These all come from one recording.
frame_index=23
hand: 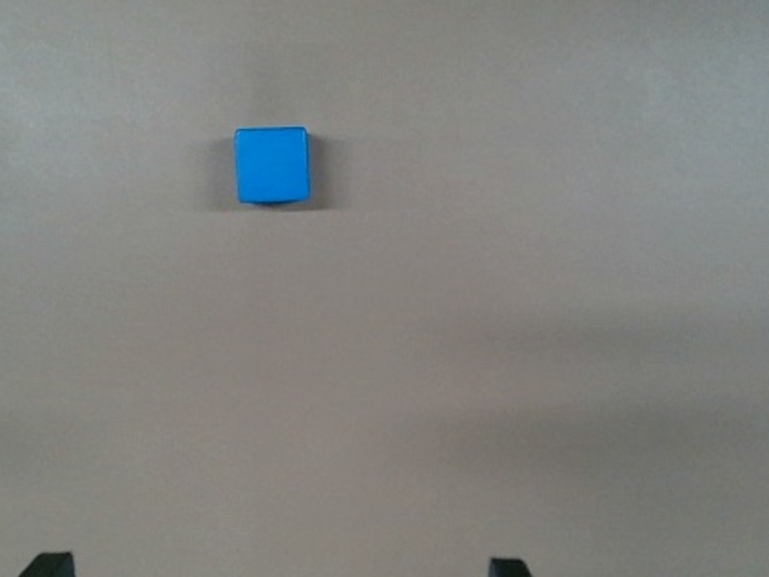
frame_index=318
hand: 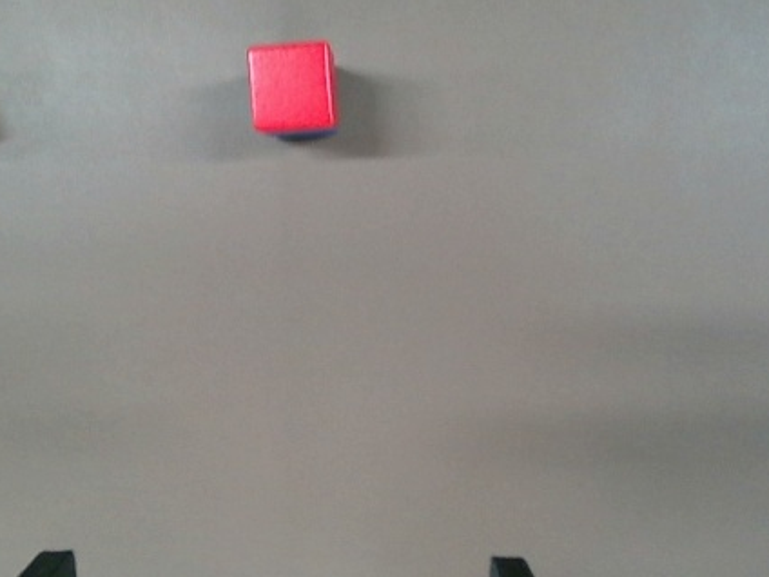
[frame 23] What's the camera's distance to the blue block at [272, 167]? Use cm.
48
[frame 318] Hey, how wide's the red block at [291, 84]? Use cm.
5
